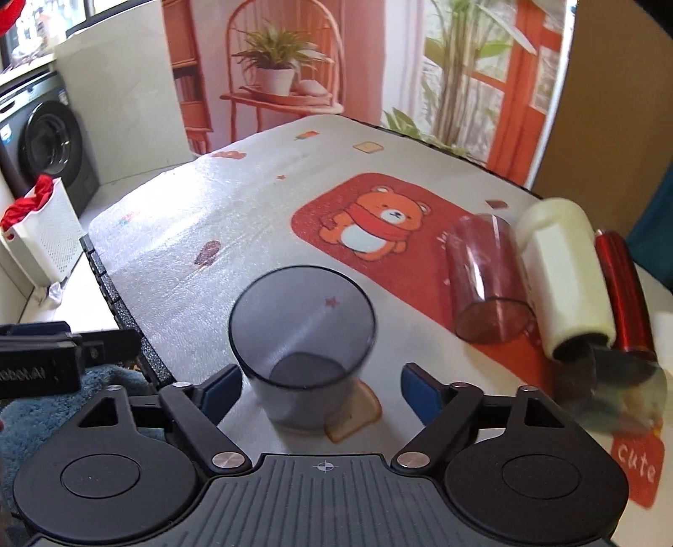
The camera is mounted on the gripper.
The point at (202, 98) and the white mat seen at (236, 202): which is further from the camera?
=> The point at (202, 98).
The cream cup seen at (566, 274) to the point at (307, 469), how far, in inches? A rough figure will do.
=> About 10 inches.
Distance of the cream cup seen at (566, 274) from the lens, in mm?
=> About 198 millimetres.
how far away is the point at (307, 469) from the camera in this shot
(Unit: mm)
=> About 55 millimetres.
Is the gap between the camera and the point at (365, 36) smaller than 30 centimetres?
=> No.
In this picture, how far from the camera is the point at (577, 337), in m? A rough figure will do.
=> About 0.18 metres.
